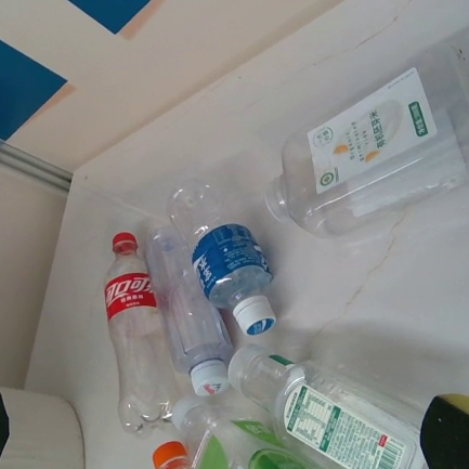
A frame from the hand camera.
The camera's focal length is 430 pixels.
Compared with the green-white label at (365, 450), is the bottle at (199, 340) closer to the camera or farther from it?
farther
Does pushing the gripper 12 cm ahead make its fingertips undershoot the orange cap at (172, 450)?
yep
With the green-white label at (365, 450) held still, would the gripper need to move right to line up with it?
yep
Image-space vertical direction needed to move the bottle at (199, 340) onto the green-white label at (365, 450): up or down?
down
